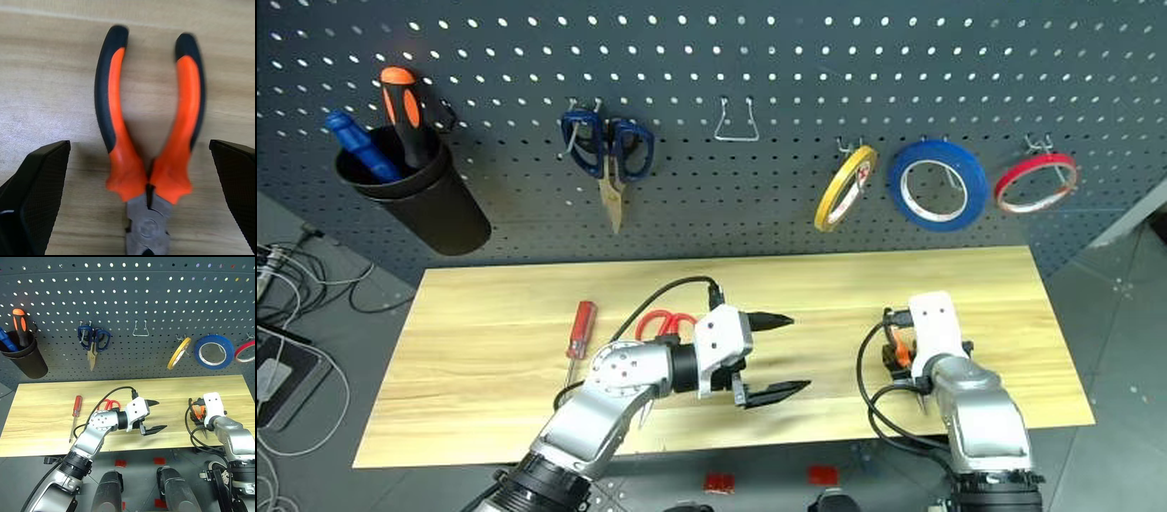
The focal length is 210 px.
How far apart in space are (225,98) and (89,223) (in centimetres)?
10.8

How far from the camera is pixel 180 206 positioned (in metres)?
0.121

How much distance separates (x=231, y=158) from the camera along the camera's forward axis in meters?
0.086

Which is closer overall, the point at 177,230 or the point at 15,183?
the point at 15,183

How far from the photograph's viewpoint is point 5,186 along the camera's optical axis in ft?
0.206

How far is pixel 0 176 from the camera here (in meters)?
0.107

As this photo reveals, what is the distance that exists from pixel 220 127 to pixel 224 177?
0.044m

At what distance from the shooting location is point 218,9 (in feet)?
0.446

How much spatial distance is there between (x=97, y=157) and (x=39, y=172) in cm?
5.2

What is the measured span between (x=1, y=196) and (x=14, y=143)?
0.059 m

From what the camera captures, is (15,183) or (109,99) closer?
(15,183)

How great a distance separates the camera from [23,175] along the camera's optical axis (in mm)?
64

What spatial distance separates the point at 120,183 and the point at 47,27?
9.7 cm

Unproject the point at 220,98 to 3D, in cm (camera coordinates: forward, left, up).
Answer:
(13.0, -5.7, 1.7)

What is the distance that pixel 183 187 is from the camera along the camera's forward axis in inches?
4.21

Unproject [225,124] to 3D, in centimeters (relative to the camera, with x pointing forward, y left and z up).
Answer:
(12.9, -6.0, 0.2)

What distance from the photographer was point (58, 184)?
8.4cm

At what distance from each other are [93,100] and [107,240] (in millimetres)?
78

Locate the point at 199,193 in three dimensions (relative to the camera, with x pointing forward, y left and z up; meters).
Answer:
(0.122, -0.042, -0.038)

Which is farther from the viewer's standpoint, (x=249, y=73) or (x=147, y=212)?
(x=249, y=73)

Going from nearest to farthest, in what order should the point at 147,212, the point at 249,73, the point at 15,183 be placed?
1. the point at 15,183
2. the point at 147,212
3. the point at 249,73

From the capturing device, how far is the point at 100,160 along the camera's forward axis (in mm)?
117

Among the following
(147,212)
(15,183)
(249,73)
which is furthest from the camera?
(249,73)
